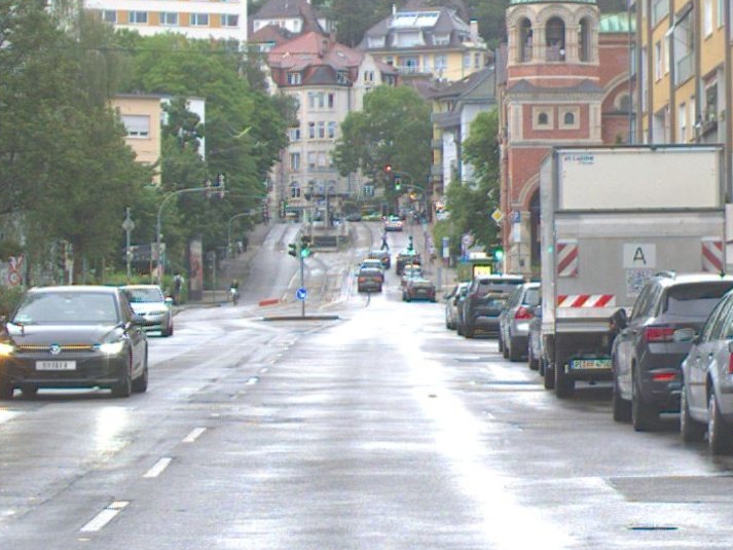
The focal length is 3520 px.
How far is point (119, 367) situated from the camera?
4558 centimetres

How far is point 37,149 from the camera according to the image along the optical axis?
76.7m

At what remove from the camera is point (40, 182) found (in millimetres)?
77330

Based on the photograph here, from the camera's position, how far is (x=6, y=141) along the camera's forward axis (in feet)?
245

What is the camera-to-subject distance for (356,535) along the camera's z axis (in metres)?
19.7

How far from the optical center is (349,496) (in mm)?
23640

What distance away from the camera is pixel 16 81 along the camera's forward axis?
76.1 meters

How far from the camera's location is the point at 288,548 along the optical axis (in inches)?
754
